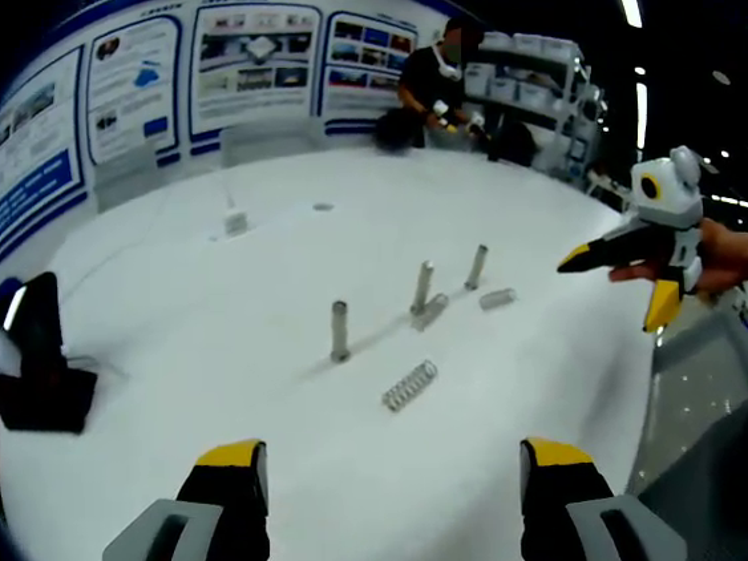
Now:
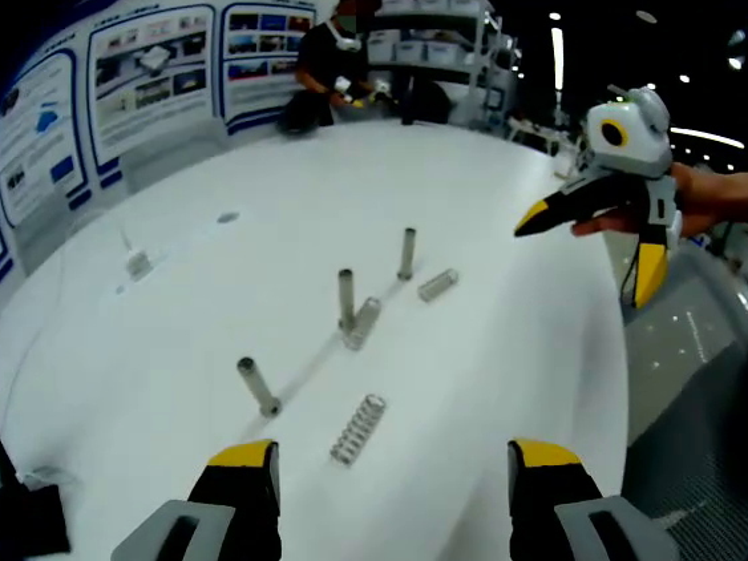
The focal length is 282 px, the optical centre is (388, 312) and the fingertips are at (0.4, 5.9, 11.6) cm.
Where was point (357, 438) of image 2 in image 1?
[405, 394]
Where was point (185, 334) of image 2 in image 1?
[272, 286]
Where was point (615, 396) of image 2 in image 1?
[629, 418]
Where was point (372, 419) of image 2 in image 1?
[422, 382]
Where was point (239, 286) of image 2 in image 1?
[328, 262]
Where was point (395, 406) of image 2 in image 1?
[442, 379]
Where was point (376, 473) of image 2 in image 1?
[416, 427]
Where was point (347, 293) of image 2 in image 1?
[424, 283]
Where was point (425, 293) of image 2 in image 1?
[486, 302]
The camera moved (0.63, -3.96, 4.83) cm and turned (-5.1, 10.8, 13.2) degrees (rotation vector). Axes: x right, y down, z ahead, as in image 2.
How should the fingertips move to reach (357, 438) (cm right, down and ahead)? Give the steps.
Same point in image 1: (405, 394)
Lens distortion: too large to triangulate
Depth by eye ≈ 17.5 cm
Right of the camera ≈ -2.1 cm
Down from the camera ≈ 8.5 cm
From the fingertips = (right, down, depth) − fingertips = (-2.1, 8.5, 17.5) − (0.4, 5.9, 11.6) = (-2.5, 2.6, 5.9) cm
Would the fingertips close on that exact spot? no
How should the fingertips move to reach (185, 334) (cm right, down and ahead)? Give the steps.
Same point in image 1: (272, 286)
Lens distortion: too large to triangulate
Depth by eye ≈ 22.3 cm
Right of the camera ≈ -19.8 cm
Down from the camera ≈ 2.1 cm
From the fingertips = (right, down, depth) − fingertips = (-19.8, 2.1, 22.3) − (0.4, 5.9, 11.6) = (-20.2, -3.8, 10.7) cm
Would the fingertips close on that exact spot? no
